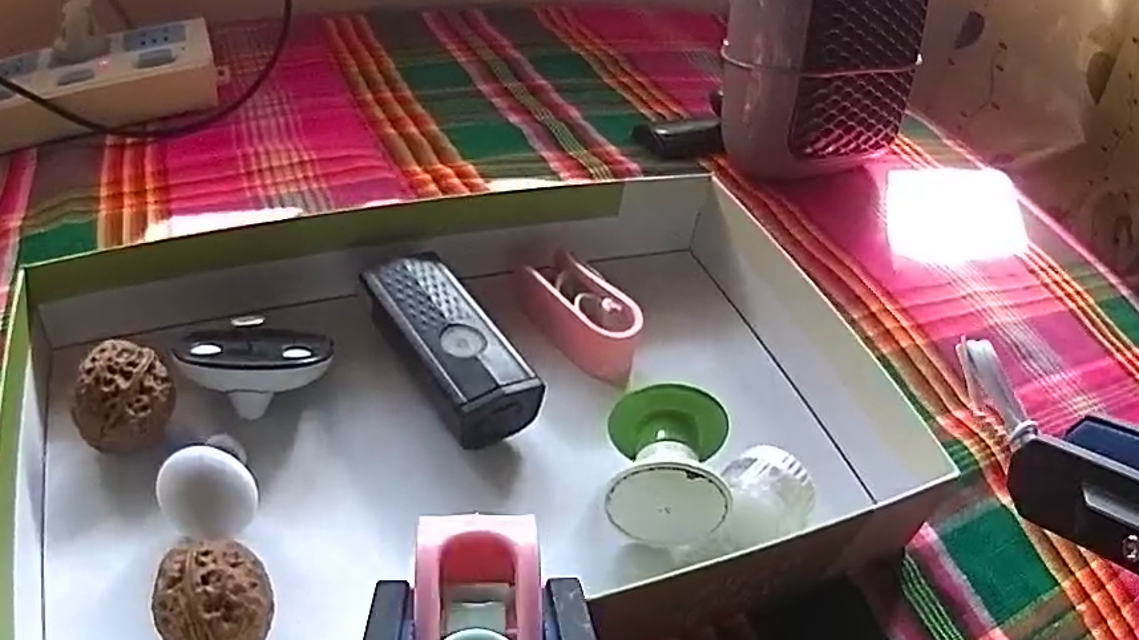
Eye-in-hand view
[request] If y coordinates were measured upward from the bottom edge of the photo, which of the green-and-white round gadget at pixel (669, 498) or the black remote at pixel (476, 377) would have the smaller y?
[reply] The green-and-white round gadget.
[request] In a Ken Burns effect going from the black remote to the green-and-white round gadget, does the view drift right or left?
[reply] Right.
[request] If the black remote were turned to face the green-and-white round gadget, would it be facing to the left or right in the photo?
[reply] Right.
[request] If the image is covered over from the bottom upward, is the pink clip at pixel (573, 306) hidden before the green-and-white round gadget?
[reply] No.
